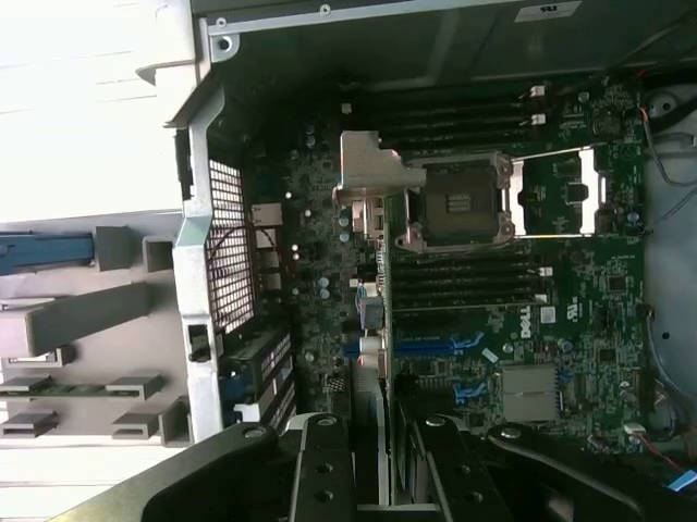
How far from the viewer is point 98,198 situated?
0.395 meters

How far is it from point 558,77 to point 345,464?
0.340 m

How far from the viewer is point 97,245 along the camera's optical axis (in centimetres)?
35.0

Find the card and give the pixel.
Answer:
(382,294)

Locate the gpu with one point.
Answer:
(370, 326)

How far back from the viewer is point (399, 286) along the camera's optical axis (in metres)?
0.351

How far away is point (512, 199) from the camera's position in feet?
1.082

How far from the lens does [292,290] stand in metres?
0.357

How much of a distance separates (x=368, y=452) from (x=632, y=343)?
1.034 feet

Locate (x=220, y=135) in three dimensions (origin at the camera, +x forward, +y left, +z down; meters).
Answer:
(0.259, 0.077, -0.080)

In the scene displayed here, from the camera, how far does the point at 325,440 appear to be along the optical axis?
3.84 inches

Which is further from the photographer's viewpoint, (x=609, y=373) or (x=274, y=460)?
(x=609, y=373)

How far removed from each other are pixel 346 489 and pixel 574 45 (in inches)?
12.06

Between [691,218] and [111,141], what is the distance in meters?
0.501

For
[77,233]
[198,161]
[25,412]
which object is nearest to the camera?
[198,161]

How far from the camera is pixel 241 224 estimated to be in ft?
1.030

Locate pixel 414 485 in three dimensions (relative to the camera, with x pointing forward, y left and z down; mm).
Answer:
(102, -16, 53)

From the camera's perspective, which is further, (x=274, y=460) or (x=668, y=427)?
(x=668, y=427)

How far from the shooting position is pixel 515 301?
12.75 inches
